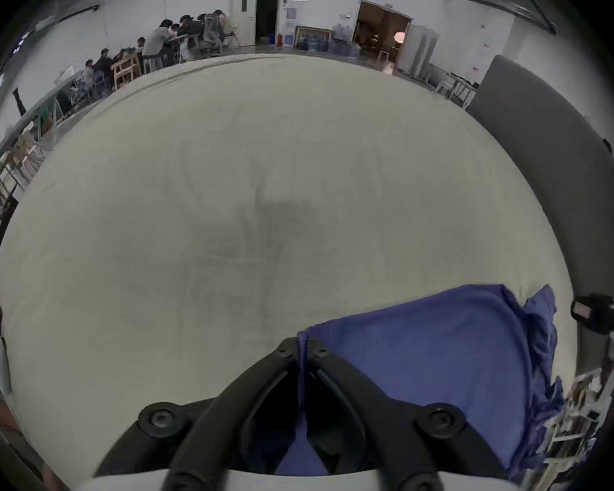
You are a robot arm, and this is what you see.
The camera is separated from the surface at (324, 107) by 35.9cm.
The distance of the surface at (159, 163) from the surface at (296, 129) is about 26.1cm.
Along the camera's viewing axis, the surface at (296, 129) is 32.5cm out.
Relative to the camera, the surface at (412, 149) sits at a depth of 35.5cm.
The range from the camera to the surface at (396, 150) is 34.4cm.
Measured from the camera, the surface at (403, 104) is 44.1cm away.
